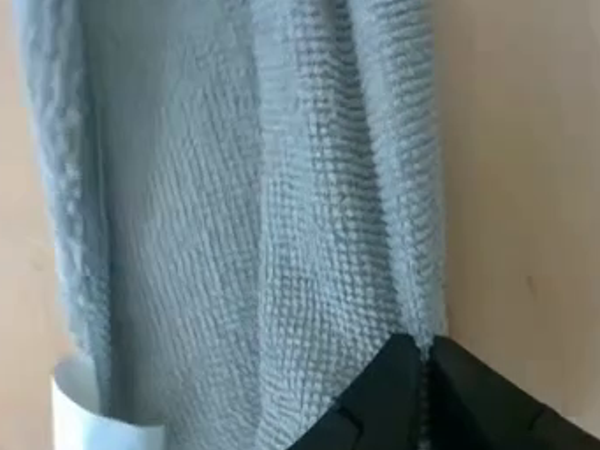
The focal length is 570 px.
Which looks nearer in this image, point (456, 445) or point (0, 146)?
point (456, 445)

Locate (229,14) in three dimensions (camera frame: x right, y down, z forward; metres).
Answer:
(-0.015, -0.045, 0.129)

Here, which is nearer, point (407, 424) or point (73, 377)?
point (407, 424)

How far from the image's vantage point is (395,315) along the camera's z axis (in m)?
0.112

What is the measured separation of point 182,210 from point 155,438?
0.054 metres

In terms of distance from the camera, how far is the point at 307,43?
0.116 m

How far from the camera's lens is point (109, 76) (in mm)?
135

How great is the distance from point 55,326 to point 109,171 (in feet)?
0.150

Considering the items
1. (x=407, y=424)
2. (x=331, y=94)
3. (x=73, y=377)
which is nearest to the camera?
(x=407, y=424)

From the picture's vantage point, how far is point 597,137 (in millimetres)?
124

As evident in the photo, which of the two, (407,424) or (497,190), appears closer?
(407,424)

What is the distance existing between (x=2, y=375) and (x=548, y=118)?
0.500ft

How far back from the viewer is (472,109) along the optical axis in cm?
12.8

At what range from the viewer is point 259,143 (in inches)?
5.07

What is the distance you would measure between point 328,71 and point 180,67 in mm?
36

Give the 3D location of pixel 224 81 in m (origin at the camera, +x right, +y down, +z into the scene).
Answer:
(-0.016, -0.031, 0.130)

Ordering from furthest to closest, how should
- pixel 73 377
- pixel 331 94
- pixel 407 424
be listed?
pixel 73 377
pixel 331 94
pixel 407 424

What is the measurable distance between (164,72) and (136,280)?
0.155ft

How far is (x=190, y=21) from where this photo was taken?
131 millimetres

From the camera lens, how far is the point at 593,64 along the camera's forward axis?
0.403 feet

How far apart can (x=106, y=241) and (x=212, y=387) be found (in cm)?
4.2

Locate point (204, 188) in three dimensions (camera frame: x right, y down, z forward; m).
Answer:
(-0.021, -0.008, 0.131)

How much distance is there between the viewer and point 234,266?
13.1cm
